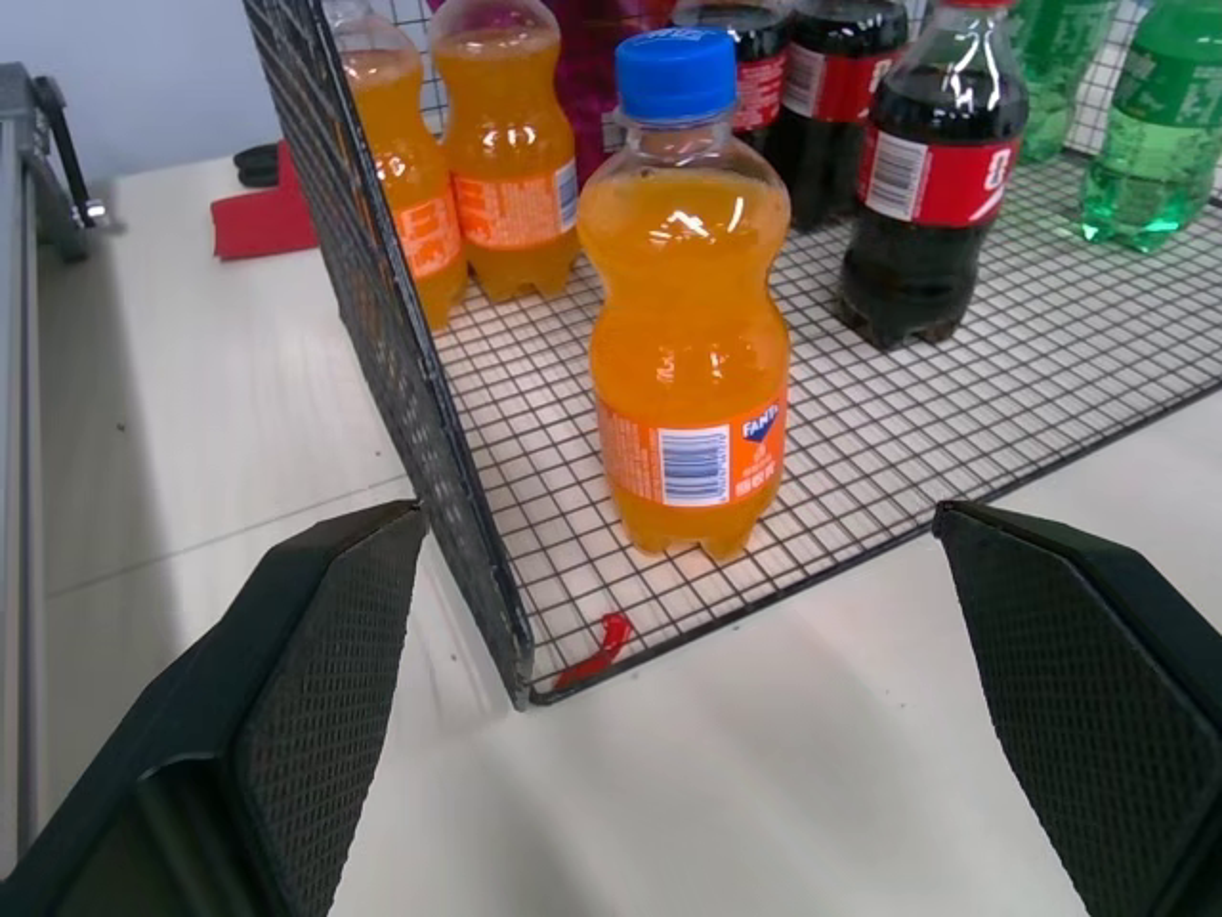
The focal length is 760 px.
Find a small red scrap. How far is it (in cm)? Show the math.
Pixel: (613, 633)
Endpoints: (578, 680), (624, 617)
Apparent size = √((624 - 578)² + (680 - 617)²) = 78 px
Actual size ≈ 2.6 cm
Depth = focal length · actual size / apparent size = 760 · 2.6 / 78 = 25.3 cm
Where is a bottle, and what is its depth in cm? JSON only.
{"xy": [686, 325], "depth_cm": 21.7}
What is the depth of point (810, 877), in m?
0.19
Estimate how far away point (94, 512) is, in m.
0.30
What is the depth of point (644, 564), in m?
0.27
